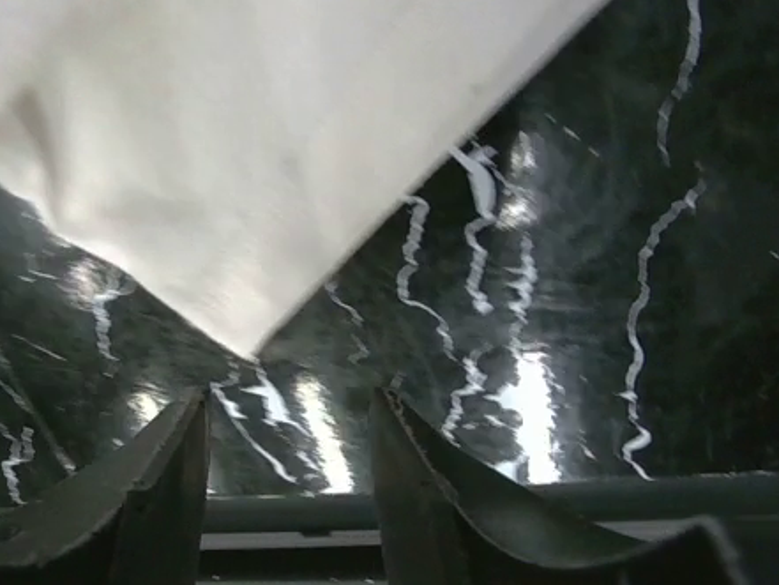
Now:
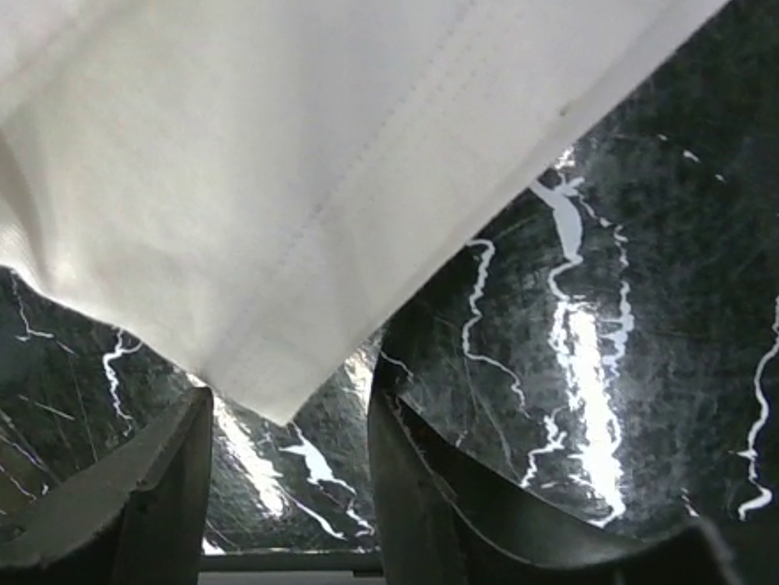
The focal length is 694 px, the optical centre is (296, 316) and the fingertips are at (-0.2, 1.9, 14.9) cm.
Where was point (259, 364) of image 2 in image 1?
[231, 303]
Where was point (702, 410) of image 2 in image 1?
[590, 355]
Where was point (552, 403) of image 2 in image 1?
[472, 347]
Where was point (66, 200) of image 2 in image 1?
[82, 148]
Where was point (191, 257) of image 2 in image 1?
[180, 204]
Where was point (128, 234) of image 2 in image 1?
[130, 180]
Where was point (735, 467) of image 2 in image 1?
[619, 408]
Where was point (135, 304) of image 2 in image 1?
[131, 245]
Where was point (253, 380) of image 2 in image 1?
[226, 318]
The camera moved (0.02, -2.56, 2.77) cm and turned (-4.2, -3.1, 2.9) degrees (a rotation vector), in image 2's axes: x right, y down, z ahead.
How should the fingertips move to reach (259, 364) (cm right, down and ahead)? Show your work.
Match in image 1: (231, 303)
Lens distortion: small
With the camera's turn undone = (231, 303) rotated by (4.2, 3.1, -2.9) degrees = (267, 254)
Parallax in y = 254 − 364 = -110 px
Pixels from centre = 254 − 316 = -62 px
Depth = (focal length × move down − pixels from centre × move ahead) ÷ parallax = (694 × (-2.56) − (-62) × 2.77) ÷ (-110) = (-1776.64 − (-171.74)) ÷ (-110) = -1604.9 ÷ (-110) = 14.6 cm
Right of the camera = (x − centre x) × depth ÷ focal length = (259 − 296) × 14.6 ÷ 694 = -0.8 cm
Down from the camera = (y − centre y) × depth ÷ focal length = (364 − 316) × 14.6 ÷ 694 = 1.0 cm
From the fingertips = (right, down, depth) − fingertips = (-0.8, 1.0, 14.6) − (-0.2, 1.9, 14.9) = (-0.6, -0.9, -0.3) cm
Would closing now pinch that exact spot? maybe
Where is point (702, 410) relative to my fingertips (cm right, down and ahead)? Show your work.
Match in image 1: (590, 355)
Lens distortion: small
With the camera's turn undone = (590, 355) rotated by (4.2, 3.1, -2.9) degrees = (636, 288)
Parallax in y = 288 − 410 = -122 px
Pixels from centre = 288 − 316 = -28 px
Depth = (focal length × move down − pixels from centre × move ahead) ÷ parallax = (694 × (-2.56) − (-28) × 2.77) ÷ (-122) = (-1776.64 − (-77.56)) ÷ (-122) = -1699.08 ÷ (-122) = 13.9 cm
Right of the camera = (x − centre x) × depth ÷ focal length = (702 − 296) × 13.9 ÷ 694 = 8.1 cm
Down from the camera = (y − centre y) × depth ÷ focal length = (410 − 316) × 13.9 ÷ 694 = 1.9 cm
From the fingertips = (right, down, depth) − fingertips = (8.1, 1.9, 13.9) − (-0.2, 1.9, 14.9) = (8.3, 0.0, -1.0) cm
Would closing now pinch that exact spot? no
